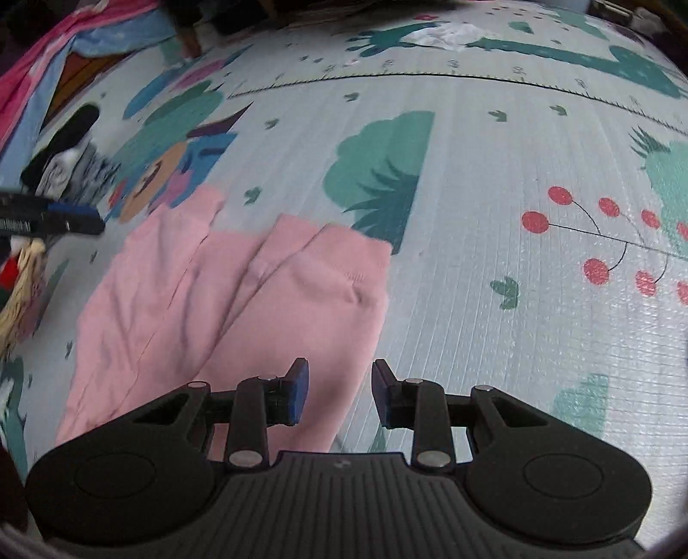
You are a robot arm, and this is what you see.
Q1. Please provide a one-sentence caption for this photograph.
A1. A black gripper is positioned over a pink garment lying on a colourfully printed mat.

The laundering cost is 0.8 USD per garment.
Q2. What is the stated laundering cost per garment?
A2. 0.8 USD per garment

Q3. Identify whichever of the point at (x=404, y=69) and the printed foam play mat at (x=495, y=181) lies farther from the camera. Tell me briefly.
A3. The point at (x=404, y=69) is the farther one.

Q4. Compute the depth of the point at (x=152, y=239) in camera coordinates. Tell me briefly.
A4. About 30.5 centimetres from the camera.

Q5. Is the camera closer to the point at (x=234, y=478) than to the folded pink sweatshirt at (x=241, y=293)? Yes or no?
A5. yes

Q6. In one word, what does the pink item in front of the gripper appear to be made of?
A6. Fabric

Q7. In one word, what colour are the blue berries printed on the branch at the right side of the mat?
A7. Red

